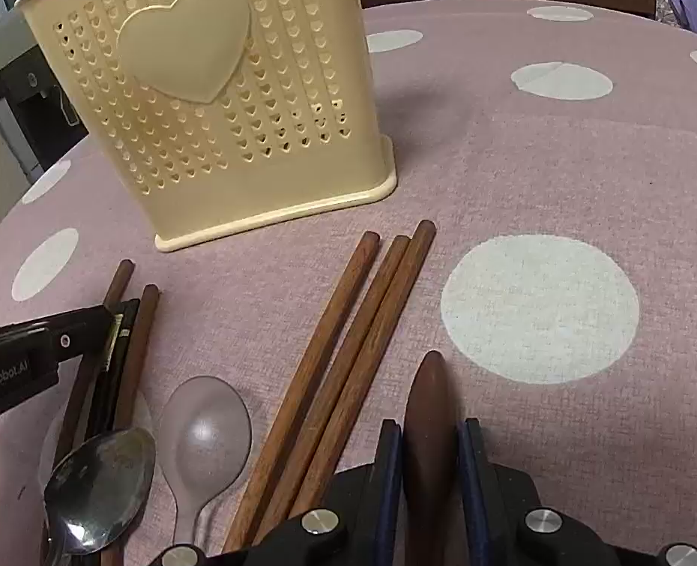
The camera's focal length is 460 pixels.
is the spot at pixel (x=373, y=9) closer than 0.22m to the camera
no
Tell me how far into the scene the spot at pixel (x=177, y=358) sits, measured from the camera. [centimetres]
about 18.0cm
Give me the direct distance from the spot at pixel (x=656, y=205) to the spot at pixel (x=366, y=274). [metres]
about 0.131m
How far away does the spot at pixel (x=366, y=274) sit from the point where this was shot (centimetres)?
about 18.2cm
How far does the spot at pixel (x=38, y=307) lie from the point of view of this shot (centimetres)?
about 24.6cm
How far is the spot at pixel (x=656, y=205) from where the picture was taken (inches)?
about 6.6in
